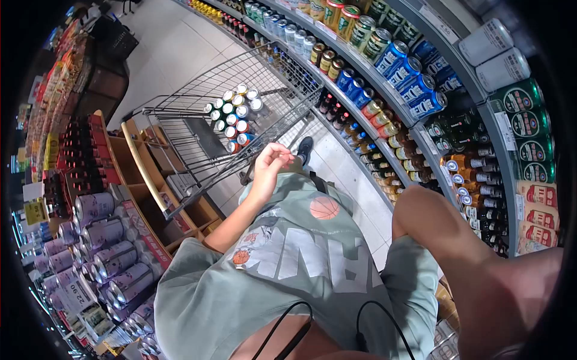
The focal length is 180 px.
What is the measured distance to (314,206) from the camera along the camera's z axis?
40.5cm

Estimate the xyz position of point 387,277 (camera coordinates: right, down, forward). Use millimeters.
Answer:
(152, 143, 232)

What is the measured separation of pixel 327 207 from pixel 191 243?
0.303m

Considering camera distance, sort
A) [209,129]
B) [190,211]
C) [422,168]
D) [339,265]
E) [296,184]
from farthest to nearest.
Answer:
[190,211], [209,129], [422,168], [296,184], [339,265]

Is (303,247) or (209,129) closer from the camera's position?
(303,247)

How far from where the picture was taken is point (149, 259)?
59.5 cm

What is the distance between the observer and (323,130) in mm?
1419

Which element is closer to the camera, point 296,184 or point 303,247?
point 303,247

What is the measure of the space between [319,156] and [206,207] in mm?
1025

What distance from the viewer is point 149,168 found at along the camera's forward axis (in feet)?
3.258

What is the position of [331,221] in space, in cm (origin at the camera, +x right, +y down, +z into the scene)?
(8.6, 7.4, 37.0)

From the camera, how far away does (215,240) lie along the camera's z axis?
0.376 metres

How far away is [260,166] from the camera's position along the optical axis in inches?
14.37

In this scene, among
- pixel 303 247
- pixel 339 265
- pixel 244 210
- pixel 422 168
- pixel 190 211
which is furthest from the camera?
pixel 190 211

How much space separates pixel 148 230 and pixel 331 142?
138.7cm

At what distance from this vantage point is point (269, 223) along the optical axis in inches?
13.33

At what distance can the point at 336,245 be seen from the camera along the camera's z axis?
307mm

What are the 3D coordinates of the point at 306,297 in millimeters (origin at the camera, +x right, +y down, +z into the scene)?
(20, 135, 193)

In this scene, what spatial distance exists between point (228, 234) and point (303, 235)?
0.559ft

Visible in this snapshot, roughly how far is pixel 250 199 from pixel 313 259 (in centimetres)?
18.0

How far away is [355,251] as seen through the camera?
10.96 inches

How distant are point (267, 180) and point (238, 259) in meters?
0.166

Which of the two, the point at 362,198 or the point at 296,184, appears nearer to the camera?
the point at 296,184
